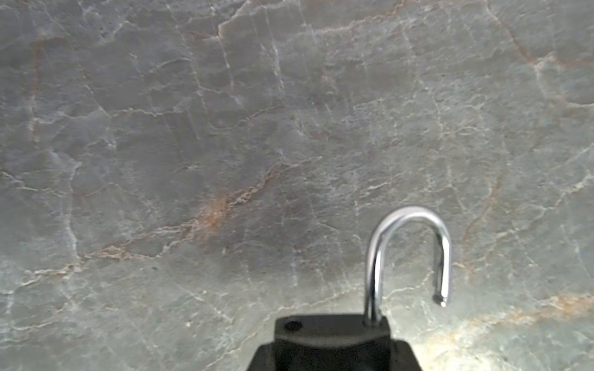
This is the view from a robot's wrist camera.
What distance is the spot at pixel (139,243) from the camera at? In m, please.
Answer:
The spot at pixel (139,243) appears at a camera distance of 0.15 m.
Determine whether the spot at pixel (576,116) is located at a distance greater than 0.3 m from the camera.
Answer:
no
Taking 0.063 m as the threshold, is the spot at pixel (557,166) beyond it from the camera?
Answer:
yes
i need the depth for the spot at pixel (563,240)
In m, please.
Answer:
The z-distance from the camera to the spot at pixel (563,240) is 0.14 m.
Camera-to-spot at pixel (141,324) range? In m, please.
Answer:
The z-distance from the camera to the spot at pixel (141,324) is 0.15 m.
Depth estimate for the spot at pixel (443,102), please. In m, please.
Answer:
The estimated depth of the spot at pixel (443,102) from the camera is 0.14 m.
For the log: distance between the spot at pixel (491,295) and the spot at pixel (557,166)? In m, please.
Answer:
The distance of the spot at pixel (491,295) from the spot at pixel (557,166) is about 0.06 m.
